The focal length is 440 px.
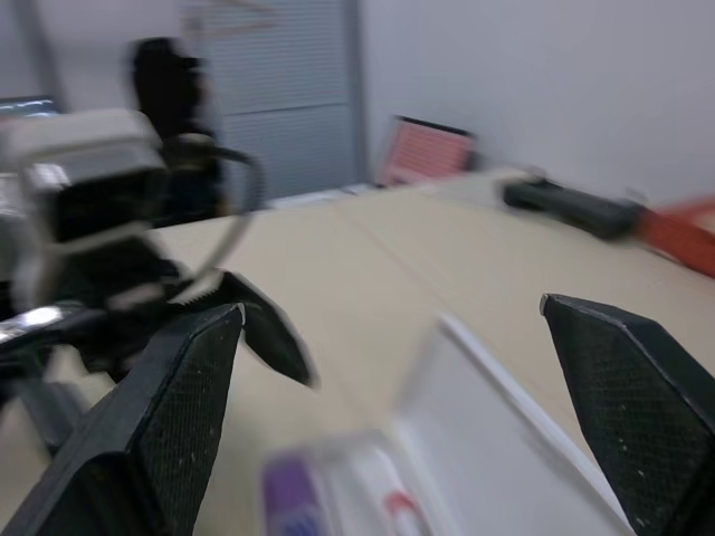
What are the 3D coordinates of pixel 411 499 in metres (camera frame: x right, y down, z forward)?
(0.039, 0.154, 0.292)

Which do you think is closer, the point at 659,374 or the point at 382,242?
the point at 659,374

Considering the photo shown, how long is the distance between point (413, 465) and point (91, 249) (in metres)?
0.251

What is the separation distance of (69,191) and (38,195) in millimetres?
11

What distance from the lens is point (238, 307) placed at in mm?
100

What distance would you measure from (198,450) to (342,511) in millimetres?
252

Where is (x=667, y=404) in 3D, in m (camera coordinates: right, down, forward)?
(0.045, 0.019, 0.062)

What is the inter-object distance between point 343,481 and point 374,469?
0.079 feet

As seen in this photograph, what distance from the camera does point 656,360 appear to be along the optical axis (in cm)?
6.6

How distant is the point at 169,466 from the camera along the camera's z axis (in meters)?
0.064

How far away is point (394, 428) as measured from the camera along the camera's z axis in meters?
0.345

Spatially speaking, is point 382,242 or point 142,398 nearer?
point 142,398

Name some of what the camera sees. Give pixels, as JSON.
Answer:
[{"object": "lid", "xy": [492, 448]}]

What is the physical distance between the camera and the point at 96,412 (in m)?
0.062

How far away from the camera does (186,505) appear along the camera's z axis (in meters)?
0.069

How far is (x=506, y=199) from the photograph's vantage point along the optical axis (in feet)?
2.668

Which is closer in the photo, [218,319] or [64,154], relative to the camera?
[218,319]

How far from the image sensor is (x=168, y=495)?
63 mm
